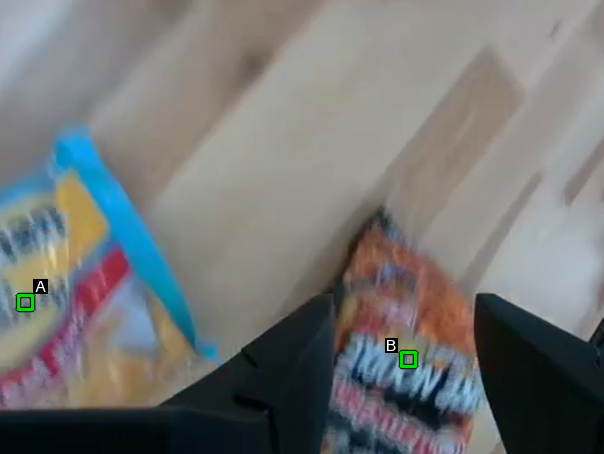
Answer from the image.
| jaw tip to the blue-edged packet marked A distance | 154 mm |
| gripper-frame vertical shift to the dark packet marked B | down by 101 mm |
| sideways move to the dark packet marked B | right by 16 mm |
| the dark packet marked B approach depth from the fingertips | 126 mm |
